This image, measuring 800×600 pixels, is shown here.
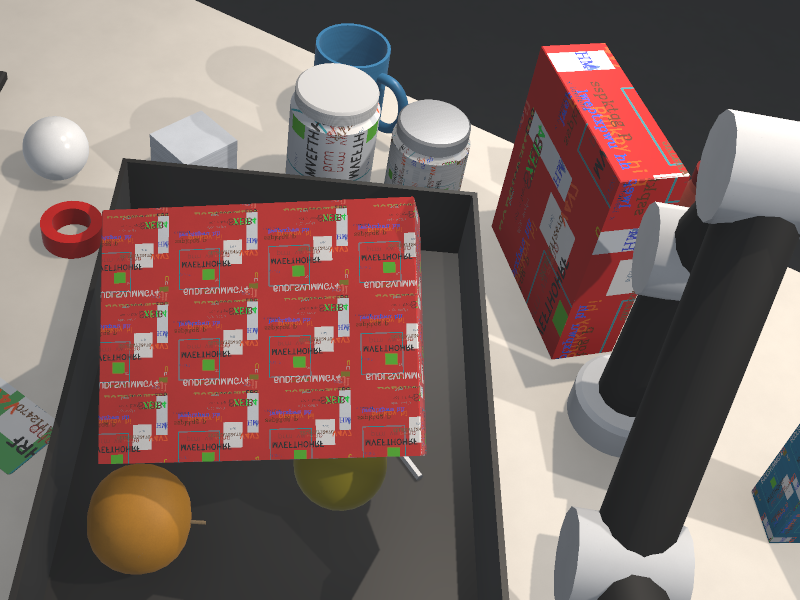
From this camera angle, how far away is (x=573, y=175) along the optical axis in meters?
0.81

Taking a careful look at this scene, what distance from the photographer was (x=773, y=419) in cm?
88.4

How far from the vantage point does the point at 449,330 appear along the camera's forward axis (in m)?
0.90

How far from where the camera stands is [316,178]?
895 millimetres

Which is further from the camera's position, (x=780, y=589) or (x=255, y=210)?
(x=780, y=589)

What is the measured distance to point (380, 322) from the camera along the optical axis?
665 millimetres

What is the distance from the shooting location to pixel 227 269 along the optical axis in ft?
2.22

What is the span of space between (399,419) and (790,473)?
314 millimetres

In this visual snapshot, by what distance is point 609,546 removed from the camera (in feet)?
2.04

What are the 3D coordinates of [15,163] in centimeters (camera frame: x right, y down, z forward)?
(-35.1, -12.5, 96.6)

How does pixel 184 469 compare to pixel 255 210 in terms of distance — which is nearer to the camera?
pixel 255 210

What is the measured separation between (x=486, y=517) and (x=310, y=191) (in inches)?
12.89

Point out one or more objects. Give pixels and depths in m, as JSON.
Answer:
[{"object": "jar", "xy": [333, 123], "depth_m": 0.883}]

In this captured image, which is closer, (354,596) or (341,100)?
(354,596)

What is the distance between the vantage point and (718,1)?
2.77m

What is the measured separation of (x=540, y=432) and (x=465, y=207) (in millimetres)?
208

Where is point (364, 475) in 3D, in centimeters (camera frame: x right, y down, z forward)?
(-2.4, 12.1, 72.9)
